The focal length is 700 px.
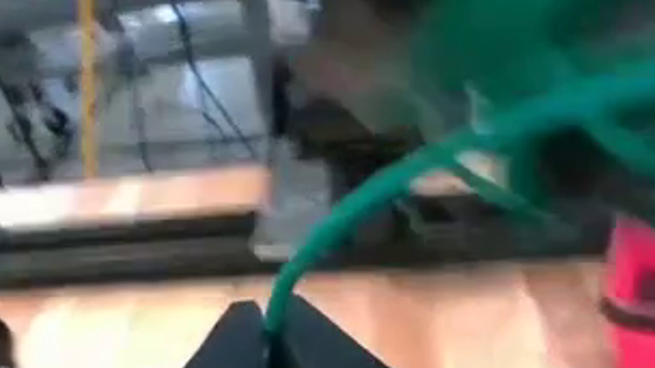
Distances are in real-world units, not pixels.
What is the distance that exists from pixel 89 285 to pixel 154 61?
166.8 centimetres

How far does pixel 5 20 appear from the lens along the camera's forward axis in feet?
6.933

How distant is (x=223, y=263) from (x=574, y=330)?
0.233 m

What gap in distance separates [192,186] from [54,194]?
0.481 ft

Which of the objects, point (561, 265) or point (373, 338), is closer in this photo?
point (373, 338)

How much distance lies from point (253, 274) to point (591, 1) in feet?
1.432

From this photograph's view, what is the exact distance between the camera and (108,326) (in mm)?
474

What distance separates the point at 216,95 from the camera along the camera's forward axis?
2445 millimetres

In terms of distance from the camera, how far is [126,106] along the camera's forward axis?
2611 millimetres

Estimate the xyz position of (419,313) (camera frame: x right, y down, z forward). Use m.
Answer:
(0.056, 0.082, 0.456)

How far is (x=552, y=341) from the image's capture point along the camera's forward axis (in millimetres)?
422

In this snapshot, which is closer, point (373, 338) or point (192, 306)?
point (373, 338)

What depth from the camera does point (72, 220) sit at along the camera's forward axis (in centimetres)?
60.8

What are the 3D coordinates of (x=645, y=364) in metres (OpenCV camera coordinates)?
(0.158, 0.092, 0.382)

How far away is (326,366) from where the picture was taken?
0.257 ft

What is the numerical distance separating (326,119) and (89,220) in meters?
0.271

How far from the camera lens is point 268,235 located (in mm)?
513

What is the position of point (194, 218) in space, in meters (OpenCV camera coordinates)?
(-0.110, 0.028, 0.563)

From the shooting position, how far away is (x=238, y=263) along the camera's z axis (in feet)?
1.660

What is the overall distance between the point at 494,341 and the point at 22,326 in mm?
325

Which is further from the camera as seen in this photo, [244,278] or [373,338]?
[244,278]
